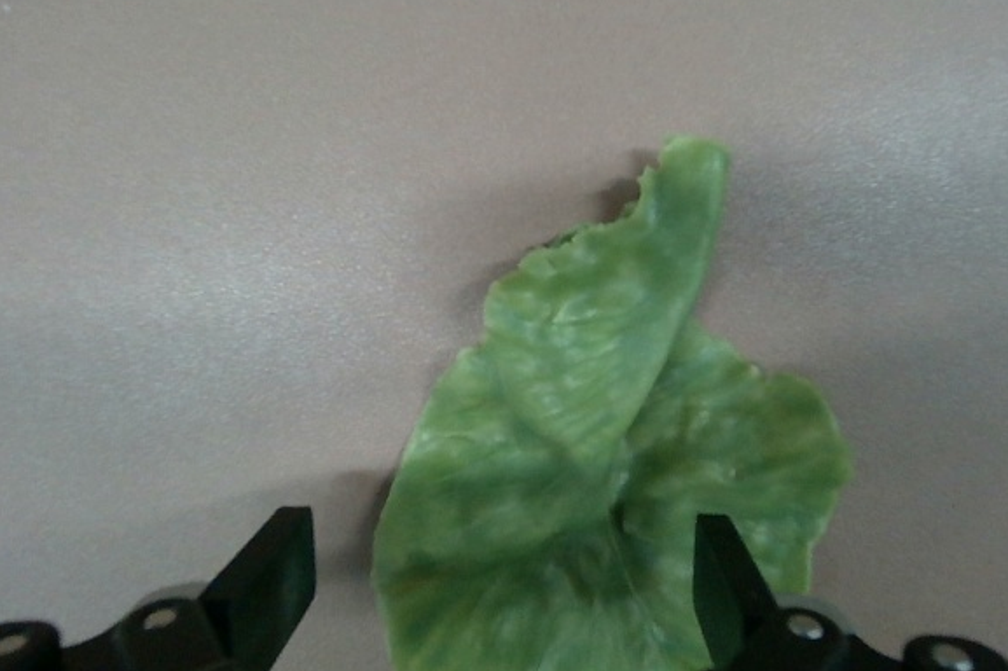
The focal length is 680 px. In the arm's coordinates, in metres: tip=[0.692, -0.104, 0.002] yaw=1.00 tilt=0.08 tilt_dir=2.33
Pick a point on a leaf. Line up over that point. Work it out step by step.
Leaf: pixel (596, 458)
Where the gripper would land: (504, 548)
Error right in the image ≈ 0.023 m
Error up in the image ≈ 0.022 m
Image right, in the arm's axes = (cos(yaw), sin(yaw)) = (cos(1.00), sin(1.00)) = (0.540, 0.841)
Image up, in the arm's axes = (-sin(yaw), cos(yaw)) = (-0.841, 0.540)
Move = error right * image right + error up * image up = 0.023 * (0.540, 0.841) + 0.022 * (-0.841, 0.540) = (-0.006, 0.031) m
New position = tip + move = (0.692, -0.104) + (-0.006, 0.031) = (0.686, -0.073) m
Length of the move = sqrt((-0.006)^2 + 0.031^2) = 0.032 m
Already lined up (within 0.02 m)? 0.032 >= 0.02, so no
